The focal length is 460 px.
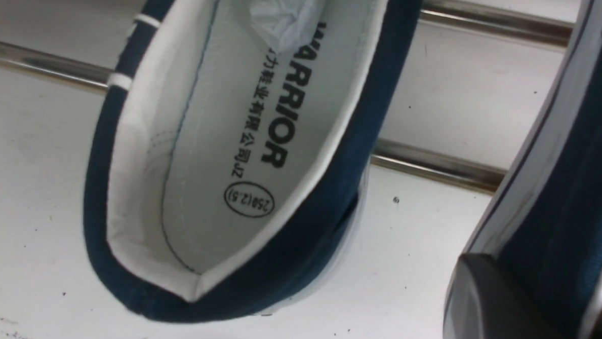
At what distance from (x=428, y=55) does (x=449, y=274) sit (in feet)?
0.373

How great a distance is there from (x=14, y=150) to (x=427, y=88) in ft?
0.776

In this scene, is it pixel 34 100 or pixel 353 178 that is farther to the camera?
pixel 34 100

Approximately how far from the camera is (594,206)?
7.8cm

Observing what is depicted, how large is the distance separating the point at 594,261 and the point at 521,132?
0.171 m

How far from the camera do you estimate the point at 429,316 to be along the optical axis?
223mm

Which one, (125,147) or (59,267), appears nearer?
(125,147)

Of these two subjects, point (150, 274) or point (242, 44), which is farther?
point (242, 44)

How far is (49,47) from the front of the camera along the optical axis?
0.277 m

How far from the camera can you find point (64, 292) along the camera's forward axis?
25.0cm

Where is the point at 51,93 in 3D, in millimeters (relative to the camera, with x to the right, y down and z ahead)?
(-146, -44, 272)

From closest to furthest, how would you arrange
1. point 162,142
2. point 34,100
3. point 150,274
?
point 150,274 < point 162,142 < point 34,100

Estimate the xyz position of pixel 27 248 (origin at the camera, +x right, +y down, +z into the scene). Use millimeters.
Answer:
(-153, 44, 257)

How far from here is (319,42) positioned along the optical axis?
0.145 meters

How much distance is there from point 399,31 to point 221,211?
0.240ft

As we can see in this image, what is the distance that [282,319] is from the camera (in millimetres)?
232

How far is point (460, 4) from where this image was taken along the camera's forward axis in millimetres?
236

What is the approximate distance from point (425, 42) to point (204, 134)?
0.498 feet

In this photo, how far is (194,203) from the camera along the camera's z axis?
0.139 metres

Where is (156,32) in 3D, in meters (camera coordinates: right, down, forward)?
(-0.035, -0.033, 0.110)

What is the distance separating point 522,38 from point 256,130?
16.7 cm

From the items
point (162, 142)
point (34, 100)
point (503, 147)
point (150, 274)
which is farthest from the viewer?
point (34, 100)

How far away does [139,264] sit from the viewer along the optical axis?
0.089 meters
